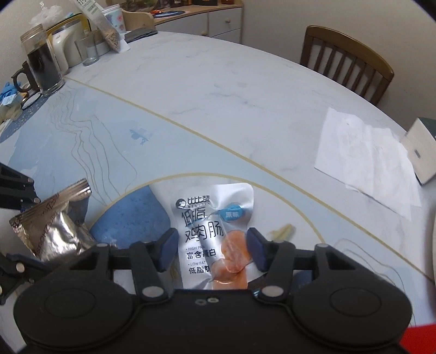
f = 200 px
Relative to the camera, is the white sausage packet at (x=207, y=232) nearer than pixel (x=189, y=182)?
yes
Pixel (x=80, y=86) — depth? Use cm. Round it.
32 centimeters
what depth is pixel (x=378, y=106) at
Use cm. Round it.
70 centimeters
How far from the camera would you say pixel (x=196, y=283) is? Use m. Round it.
0.14 meters
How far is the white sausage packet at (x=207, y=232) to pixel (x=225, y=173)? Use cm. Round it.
8 centimeters
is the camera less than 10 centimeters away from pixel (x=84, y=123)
no
